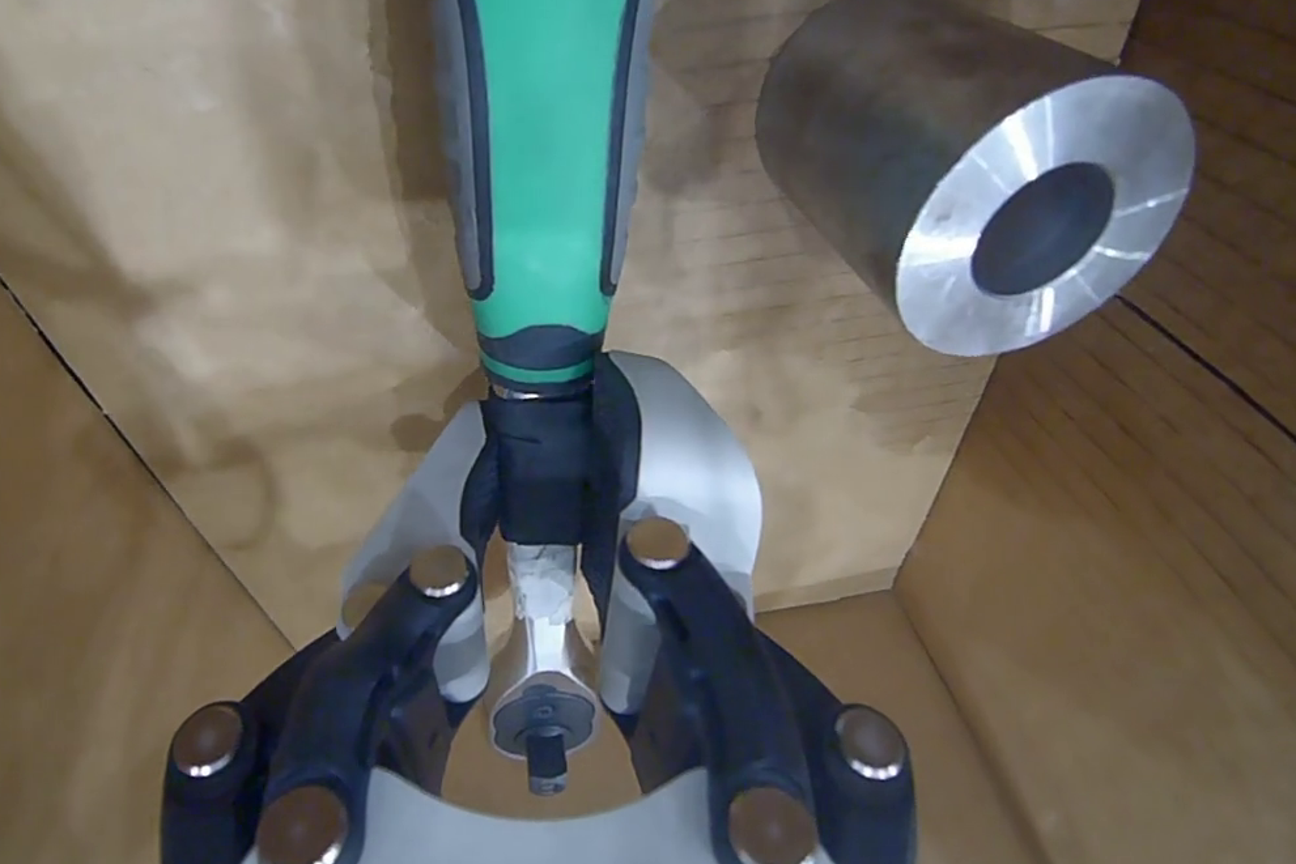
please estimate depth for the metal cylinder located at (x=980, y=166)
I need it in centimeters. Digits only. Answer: 7.6
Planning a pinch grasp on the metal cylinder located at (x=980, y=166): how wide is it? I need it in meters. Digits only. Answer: 0.043
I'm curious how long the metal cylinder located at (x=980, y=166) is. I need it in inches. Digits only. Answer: 2.5
